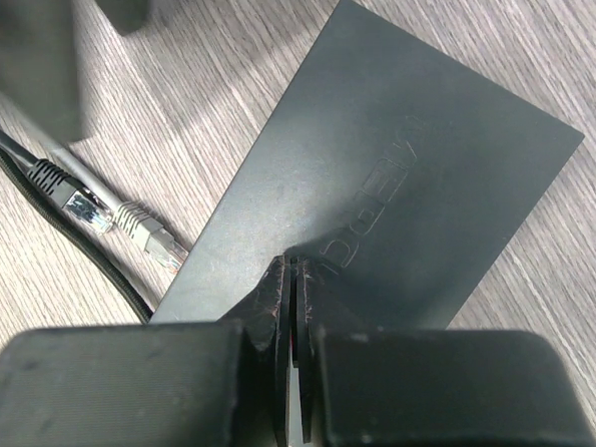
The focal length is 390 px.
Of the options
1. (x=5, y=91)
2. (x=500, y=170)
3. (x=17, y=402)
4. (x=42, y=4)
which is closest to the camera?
(x=17, y=402)

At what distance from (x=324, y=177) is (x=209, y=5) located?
10.1 cm

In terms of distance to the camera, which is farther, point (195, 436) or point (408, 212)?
point (408, 212)

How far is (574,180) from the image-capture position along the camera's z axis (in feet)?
0.51

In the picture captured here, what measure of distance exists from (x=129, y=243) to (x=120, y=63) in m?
0.09

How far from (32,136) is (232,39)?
0.12 meters

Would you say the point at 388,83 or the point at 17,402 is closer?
the point at 17,402

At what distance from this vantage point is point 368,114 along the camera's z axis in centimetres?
14.3

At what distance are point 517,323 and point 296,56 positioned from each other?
0.486 feet

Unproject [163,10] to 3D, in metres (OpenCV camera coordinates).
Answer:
(-0.063, -0.099, 0.182)

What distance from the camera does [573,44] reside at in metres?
0.15

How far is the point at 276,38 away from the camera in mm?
173

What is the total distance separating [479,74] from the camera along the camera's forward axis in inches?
5.36

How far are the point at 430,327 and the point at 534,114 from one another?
0.08 metres

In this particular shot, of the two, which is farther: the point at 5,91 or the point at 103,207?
the point at 103,207

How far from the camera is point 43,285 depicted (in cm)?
20.4

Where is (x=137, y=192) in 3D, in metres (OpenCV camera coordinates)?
(-0.078, -0.015, 0.190)

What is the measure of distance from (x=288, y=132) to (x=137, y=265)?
0.10 metres

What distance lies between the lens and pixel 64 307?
7.95 inches

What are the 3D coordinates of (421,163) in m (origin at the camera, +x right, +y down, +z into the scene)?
(0.045, -0.022, 0.141)

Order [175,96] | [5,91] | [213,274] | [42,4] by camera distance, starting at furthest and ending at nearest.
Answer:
1. [175,96]
2. [213,274]
3. [5,91]
4. [42,4]

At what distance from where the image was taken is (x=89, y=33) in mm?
189

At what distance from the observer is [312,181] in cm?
14.8
